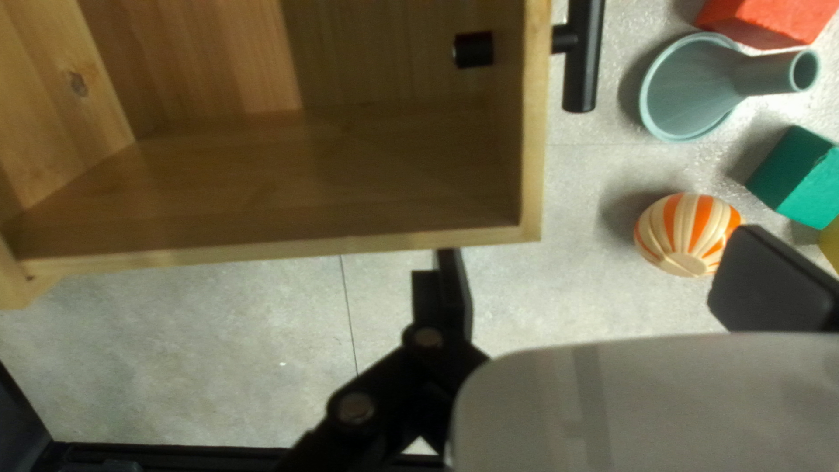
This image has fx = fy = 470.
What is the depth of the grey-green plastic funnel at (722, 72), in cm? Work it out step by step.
True size ≈ 3.9 cm
Edges: (704, 32), (737, 104)
Apparent size = √((737 − 704)² + (104 − 32)²) = 79 px
Depth = focal length × true size / apparent size = 470 × 3.9 / 79 = 23.2 cm
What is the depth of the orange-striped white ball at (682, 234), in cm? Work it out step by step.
True size ≈ 4.5 cm
Edges: (664, 270), (704, 195)
Apparent size = √((704 − 664)² + (270 − 195)²) = 85 px
Depth = focal length × true size / apparent size = 470 × 4.5 / 85 = 24.9 cm
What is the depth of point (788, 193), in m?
0.24
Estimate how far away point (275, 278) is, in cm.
32.7
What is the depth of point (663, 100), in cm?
23.9
